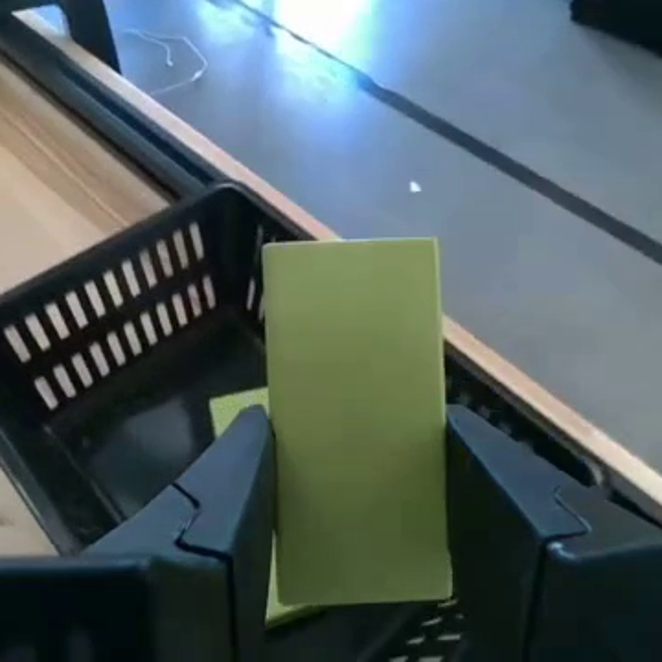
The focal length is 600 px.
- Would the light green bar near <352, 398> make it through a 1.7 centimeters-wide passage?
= no
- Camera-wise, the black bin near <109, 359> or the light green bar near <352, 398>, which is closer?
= light green bar
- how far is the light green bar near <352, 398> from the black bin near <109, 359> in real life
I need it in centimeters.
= 13.7
